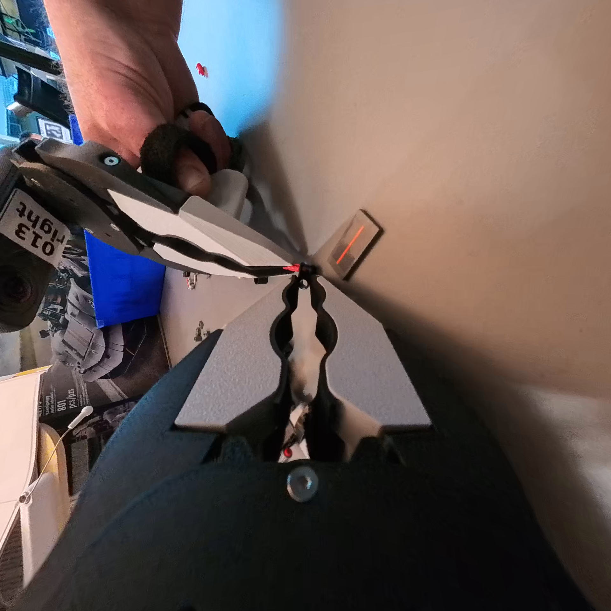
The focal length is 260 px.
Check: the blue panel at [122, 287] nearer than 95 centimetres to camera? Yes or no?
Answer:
yes
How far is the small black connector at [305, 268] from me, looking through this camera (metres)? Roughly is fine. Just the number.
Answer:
0.15
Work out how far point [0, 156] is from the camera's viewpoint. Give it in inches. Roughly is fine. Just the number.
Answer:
6
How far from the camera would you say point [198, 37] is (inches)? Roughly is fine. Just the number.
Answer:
10
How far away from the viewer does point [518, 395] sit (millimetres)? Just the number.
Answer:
84
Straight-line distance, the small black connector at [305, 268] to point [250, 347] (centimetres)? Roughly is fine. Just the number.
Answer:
7
